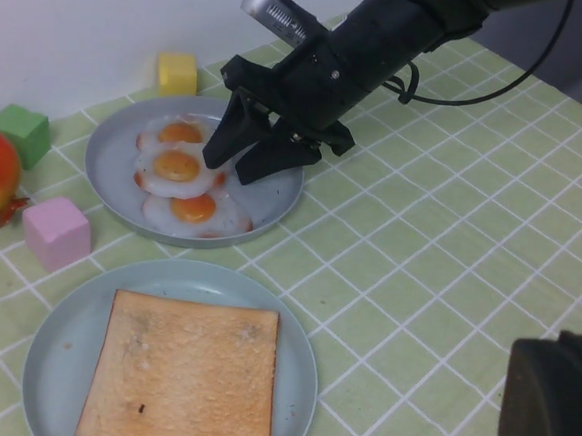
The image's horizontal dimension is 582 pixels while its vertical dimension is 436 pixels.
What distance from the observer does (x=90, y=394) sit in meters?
0.43

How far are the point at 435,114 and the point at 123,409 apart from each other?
479mm

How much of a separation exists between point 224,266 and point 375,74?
18.1 centimetres

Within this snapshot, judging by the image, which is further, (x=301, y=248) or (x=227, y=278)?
(x=301, y=248)

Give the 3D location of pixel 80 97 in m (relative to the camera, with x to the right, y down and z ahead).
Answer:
(-0.195, -0.112, 0.652)

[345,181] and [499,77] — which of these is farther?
[499,77]

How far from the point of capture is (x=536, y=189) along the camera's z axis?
0.69m

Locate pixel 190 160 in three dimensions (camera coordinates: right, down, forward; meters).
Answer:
(-0.088, -0.050, 0.614)

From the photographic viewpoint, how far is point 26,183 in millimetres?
583

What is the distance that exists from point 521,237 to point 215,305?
30.2 cm

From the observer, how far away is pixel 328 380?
49.5cm

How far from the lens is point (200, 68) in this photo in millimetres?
747

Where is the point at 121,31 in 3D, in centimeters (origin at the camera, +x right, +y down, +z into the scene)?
(-15.4, -17.0, 63.9)

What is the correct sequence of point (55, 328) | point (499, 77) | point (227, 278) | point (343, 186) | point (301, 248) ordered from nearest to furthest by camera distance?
1. point (55, 328)
2. point (227, 278)
3. point (301, 248)
4. point (343, 186)
5. point (499, 77)

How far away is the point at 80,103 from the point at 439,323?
380 millimetres

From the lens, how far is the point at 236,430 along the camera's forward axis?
1.419ft

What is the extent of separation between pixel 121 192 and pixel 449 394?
1.006ft

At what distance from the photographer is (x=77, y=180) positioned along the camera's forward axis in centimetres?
59.6

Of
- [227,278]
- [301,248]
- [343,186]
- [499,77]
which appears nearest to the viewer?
[227,278]

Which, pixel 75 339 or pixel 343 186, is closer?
pixel 75 339

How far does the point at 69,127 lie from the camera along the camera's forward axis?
0.64m

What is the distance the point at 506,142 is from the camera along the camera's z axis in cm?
74.6

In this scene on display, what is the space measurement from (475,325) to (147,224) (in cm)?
27.2
